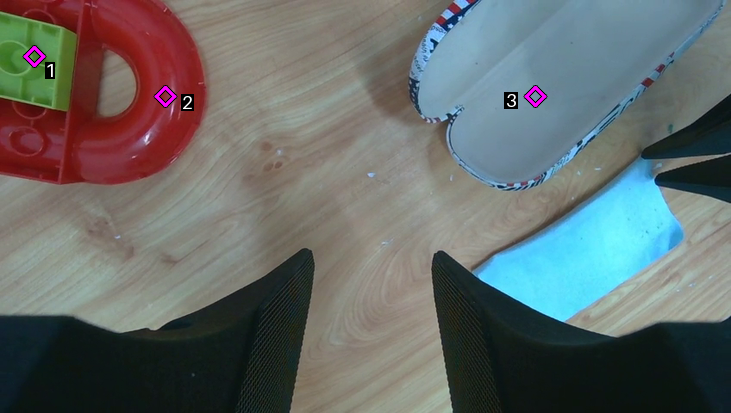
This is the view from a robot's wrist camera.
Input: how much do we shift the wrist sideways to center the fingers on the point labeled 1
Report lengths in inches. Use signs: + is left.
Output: 5.2
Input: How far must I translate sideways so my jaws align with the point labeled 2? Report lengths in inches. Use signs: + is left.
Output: 3.8
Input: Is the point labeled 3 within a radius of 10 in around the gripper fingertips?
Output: yes
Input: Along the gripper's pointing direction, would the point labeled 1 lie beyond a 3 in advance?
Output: no
